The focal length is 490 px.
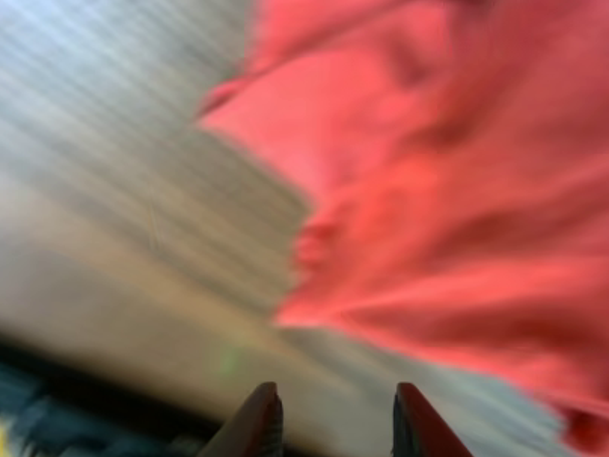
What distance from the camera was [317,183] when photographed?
174 millimetres

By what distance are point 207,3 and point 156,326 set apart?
164 millimetres

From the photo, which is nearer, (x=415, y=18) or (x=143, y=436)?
(x=415, y=18)

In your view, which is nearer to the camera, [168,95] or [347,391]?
[168,95]

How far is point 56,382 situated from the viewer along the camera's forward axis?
0.273 metres

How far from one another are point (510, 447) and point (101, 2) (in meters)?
0.311

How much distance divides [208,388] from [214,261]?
0.356 feet

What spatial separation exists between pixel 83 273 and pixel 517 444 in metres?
0.264

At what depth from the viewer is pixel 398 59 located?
0.139 m

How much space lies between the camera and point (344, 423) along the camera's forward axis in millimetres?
295

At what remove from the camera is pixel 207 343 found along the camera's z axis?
254 millimetres

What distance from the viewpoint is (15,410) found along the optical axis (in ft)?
0.911

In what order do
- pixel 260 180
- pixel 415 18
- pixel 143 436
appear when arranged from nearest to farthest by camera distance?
pixel 415 18
pixel 260 180
pixel 143 436

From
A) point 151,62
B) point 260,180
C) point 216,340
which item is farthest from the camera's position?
point 216,340

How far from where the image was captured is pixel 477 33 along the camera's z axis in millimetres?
132

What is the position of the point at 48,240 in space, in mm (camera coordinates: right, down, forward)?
(-109, 5, 217)

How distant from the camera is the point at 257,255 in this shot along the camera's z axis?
206mm

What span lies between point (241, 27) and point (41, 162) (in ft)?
0.316

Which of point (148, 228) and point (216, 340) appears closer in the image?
point (148, 228)

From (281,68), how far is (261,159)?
0.118ft

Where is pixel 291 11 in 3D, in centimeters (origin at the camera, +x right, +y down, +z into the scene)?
(-0.3, -6.0, 13.7)

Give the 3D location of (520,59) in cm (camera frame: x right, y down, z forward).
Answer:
(6.0, -4.7, 13.1)

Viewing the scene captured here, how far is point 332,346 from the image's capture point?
24.3cm
